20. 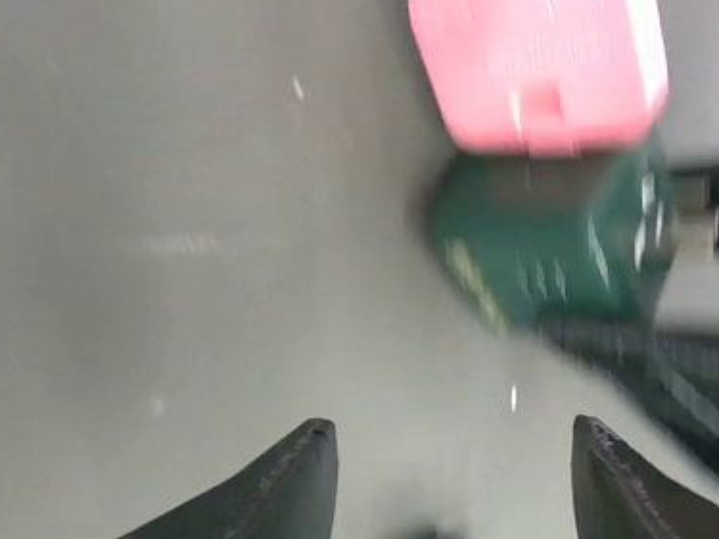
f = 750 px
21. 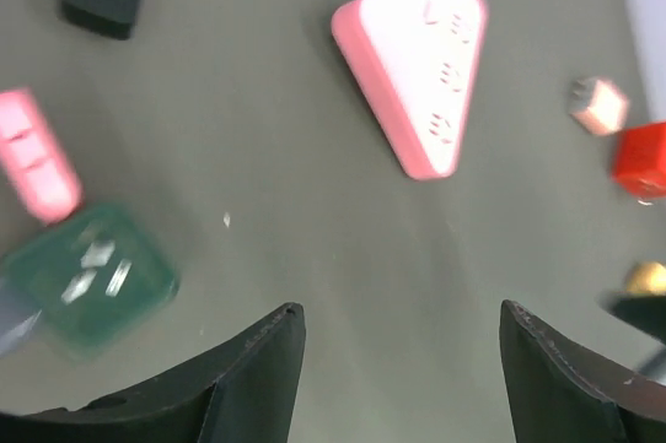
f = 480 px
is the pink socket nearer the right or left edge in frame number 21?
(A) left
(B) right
(A) left
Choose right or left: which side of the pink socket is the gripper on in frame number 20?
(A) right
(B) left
(B) left
